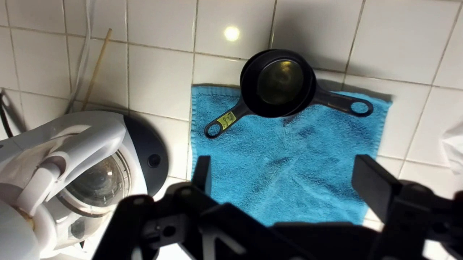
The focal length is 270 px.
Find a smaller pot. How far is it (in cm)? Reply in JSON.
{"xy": [282, 89], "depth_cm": 38.1}
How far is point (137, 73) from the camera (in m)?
0.439
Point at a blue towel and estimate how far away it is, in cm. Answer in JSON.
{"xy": [282, 158], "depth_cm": 42.2}
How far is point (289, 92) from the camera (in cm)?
38.0
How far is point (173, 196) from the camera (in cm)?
11.3
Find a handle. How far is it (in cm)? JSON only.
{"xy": [336, 101], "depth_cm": 35.1}
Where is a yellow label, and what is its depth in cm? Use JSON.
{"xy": [227, 119], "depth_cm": 37.7}
